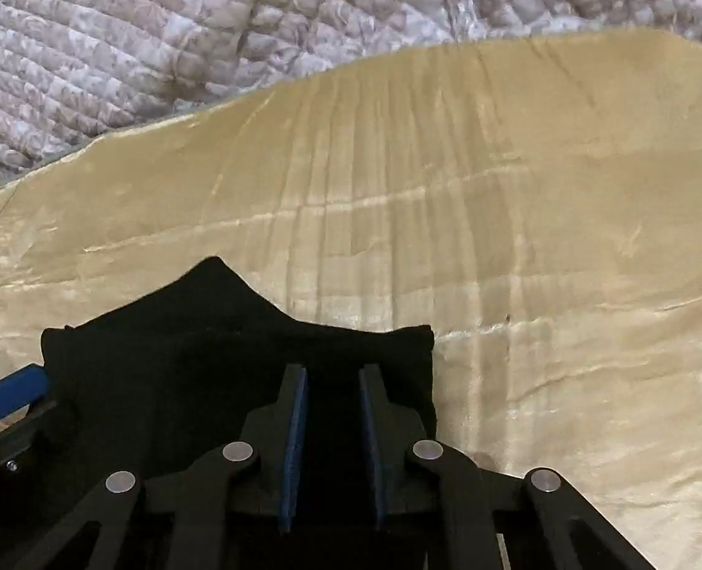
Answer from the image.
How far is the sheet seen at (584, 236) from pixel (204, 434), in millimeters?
168mm

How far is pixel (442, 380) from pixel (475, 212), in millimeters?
78mm

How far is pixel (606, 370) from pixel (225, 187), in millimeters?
224mm

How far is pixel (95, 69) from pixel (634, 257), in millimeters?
536mm

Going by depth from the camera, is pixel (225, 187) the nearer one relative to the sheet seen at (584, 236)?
no

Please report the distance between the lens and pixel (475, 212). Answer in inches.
6.4in

